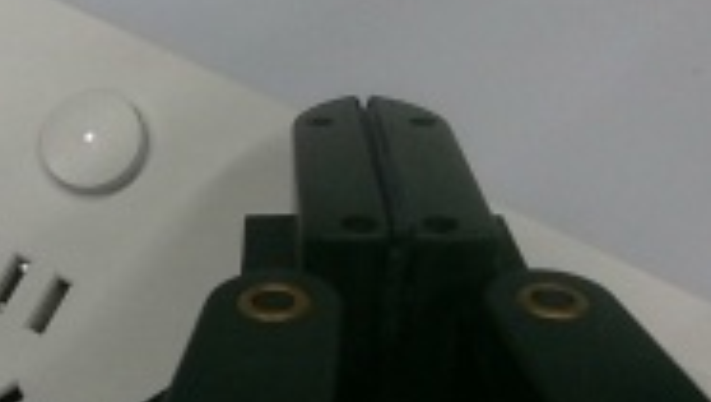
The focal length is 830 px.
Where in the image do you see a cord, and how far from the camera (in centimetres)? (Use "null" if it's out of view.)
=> null
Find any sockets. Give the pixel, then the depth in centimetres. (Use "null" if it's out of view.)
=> (x=5, y=281), 11.0 cm
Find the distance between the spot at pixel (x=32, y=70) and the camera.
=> Its depth is about 11.8 cm.
